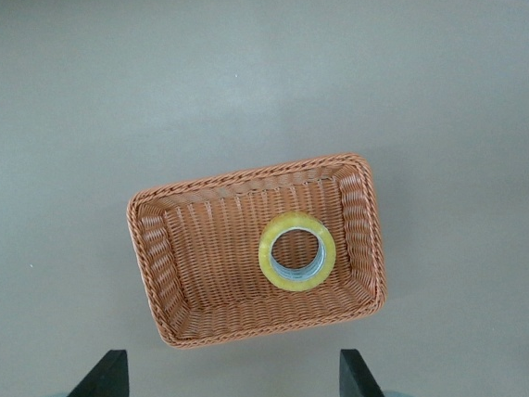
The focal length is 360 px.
Input: Which item needs only a narrow doorway for the arm to carry it through, the tape or the brown basket at pixel (195, 231)?
Output: the tape
Input: If the tape were tagged 'large' and the brown basket at pixel (195, 231) tagged 'small', would the tags be wrong?
Output: yes
